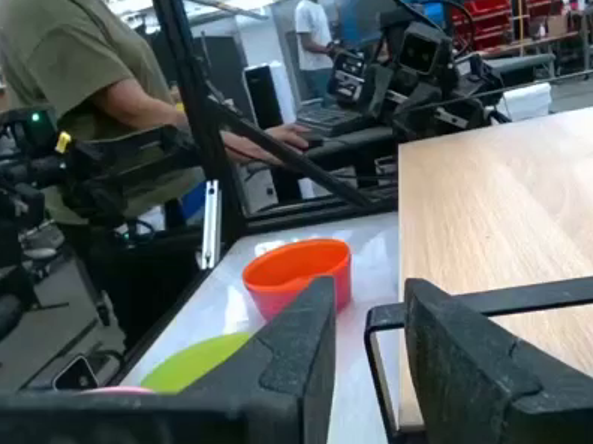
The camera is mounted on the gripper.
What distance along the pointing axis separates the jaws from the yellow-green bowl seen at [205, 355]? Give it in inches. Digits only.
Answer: 9.7
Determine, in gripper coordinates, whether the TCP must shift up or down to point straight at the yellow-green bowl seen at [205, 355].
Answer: down
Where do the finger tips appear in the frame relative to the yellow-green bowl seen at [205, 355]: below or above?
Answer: above
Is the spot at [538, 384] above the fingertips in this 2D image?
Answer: no
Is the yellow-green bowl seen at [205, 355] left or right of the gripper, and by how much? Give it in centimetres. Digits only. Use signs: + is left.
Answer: +11.7
